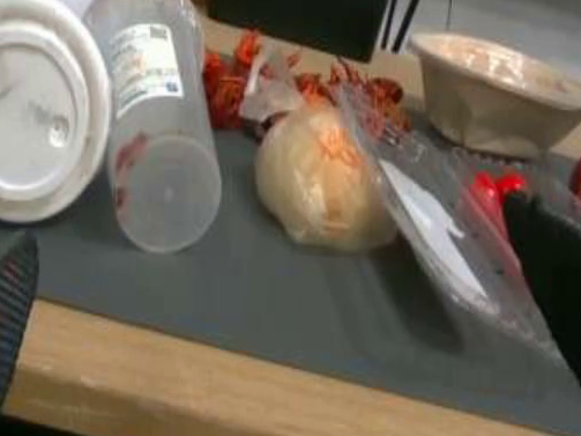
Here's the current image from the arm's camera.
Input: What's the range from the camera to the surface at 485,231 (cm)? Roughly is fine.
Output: 37
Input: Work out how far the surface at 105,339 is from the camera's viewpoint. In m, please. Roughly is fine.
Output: 0.23
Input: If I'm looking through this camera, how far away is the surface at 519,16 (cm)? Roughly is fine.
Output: 288
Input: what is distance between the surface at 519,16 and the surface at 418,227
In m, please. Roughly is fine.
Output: 2.86
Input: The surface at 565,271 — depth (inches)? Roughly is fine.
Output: 4
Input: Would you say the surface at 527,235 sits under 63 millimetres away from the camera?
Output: no
